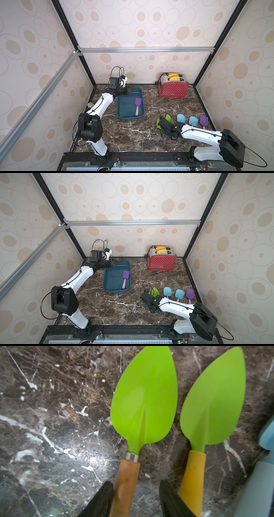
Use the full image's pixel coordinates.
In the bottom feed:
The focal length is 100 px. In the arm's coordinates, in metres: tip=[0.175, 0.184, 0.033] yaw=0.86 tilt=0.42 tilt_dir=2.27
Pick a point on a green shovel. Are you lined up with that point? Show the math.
Green shovel: pixel (144, 402)
Going straight down, the gripper lands at: (136, 484)
Gap right in the picture ≈ 0.008 m
Gap up in the picture ≈ 0.080 m
Picture right, in the arm's axes = (cos(yaw), sin(yaw)) = (cos(0.86), sin(0.86)) = (0.652, 0.758)
Picture up, in the arm's axes = (-sin(yaw), cos(yaw)) = (-0.758, 0.652)
Move = gap right × picture right + gap up × picture up = 0.008 × (0.652, 0.758) + 0.080 × (-0.758, 0.652) = (-0.055, 0.058) m
New position = tip + move = (0.175, 0.184) + (-0.055, 0.058) = (0.120, 0.242) m
Length of the move = √((-0.055)² + 0.058²) = 0.080 m
Lined up (within 0.02 m)? 0.080 ≥ 0.02, so no
